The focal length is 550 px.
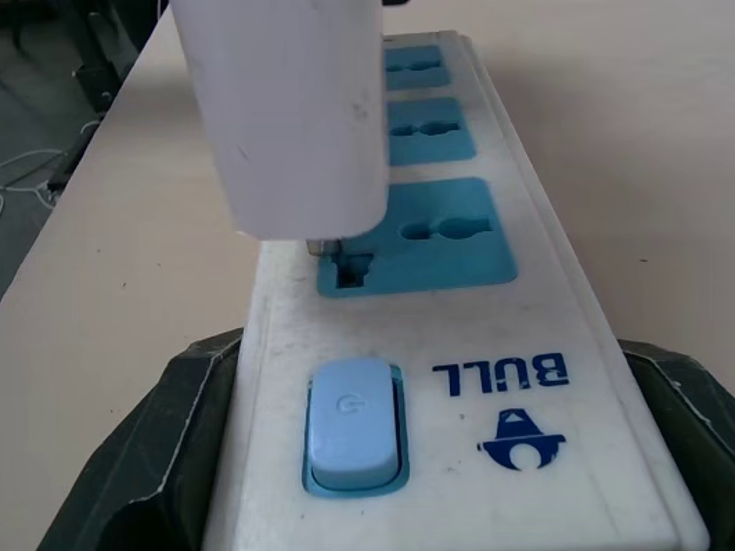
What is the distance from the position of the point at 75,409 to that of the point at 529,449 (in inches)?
4.25

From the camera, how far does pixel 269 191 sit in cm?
6.7

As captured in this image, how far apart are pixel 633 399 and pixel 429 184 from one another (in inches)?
2.06

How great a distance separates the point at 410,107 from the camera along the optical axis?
12.6 centimetres

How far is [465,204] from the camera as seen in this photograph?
0.10m

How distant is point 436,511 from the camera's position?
60 millimetres

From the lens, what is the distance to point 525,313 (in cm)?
7.7

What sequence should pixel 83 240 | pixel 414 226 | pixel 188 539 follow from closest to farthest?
pixel 188 539 → pixel 414 226 → pixel 83 240

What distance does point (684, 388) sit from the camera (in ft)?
0.23

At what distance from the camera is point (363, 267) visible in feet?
0.29

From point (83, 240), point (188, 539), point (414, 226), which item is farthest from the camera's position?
point (83, 240)

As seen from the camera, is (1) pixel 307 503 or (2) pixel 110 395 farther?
(2) pixel 110 395

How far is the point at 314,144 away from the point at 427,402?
0.113 ft

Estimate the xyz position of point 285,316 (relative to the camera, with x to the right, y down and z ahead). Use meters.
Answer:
(-0.012, 0.006, 0.082)

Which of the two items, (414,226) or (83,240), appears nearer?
(414,226)

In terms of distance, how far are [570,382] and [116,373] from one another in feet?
0.36

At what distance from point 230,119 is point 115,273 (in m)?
0.12

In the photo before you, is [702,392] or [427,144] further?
[427,144]

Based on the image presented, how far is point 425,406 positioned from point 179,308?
100mm

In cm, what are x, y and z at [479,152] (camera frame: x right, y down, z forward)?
(2.3, -2.5, 11.1)

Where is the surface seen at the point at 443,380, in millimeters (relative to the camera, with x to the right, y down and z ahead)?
(10, 14, 71)

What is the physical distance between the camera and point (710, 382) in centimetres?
6.9

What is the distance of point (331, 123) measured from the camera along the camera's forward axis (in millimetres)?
63
